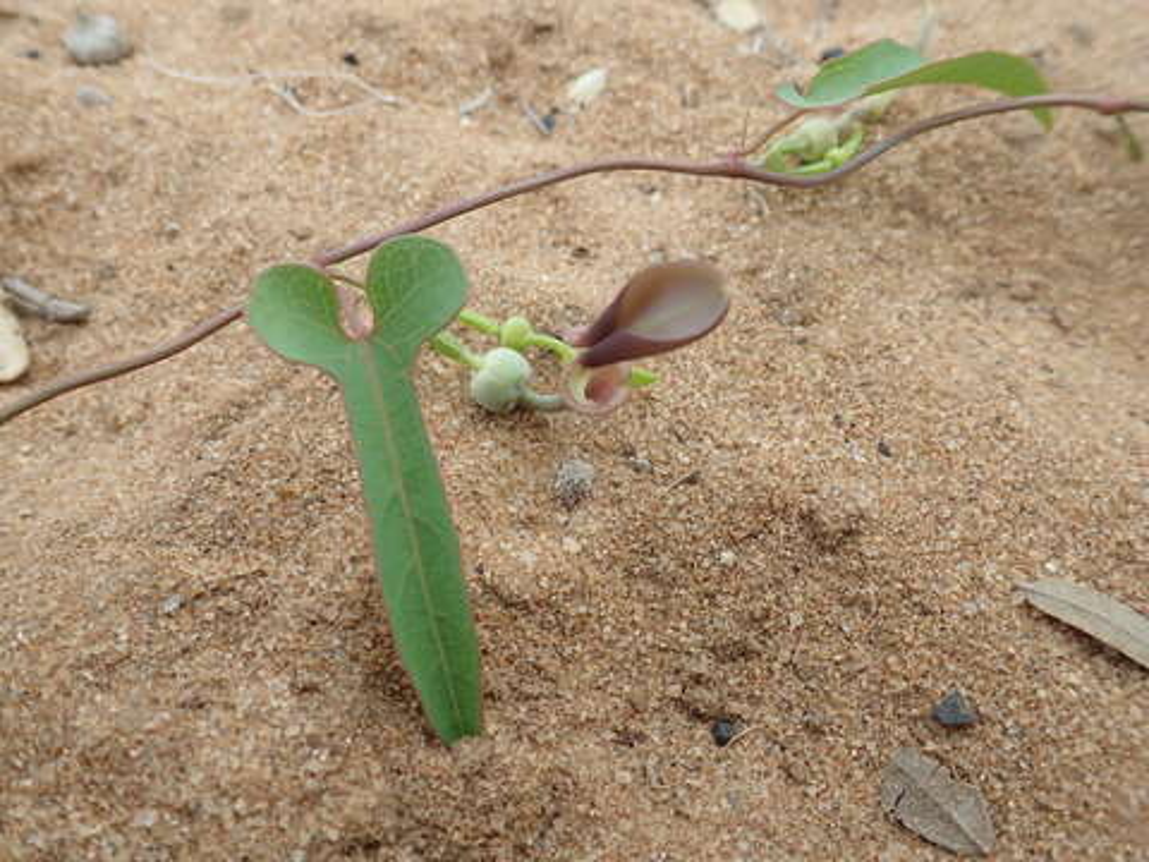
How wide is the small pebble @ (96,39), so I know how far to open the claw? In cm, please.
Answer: 0.8 centimeters
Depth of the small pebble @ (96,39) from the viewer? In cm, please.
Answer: 20.7 centimeters
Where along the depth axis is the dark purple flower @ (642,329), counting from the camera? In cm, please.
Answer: 13.4 centimeters
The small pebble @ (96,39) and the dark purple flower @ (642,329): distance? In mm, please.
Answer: 120 millimeters
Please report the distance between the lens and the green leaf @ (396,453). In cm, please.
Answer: 12.1 centimeters
